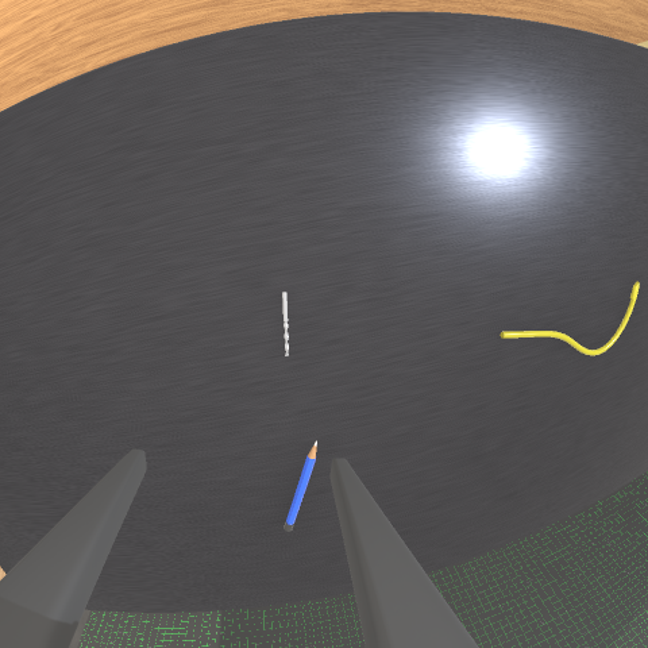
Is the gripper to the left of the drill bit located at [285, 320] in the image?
Yes.

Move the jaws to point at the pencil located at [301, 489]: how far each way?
Translate 1.8 in right and 6.6 in down.

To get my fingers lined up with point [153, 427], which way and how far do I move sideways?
My estimate is 4.0 in left.

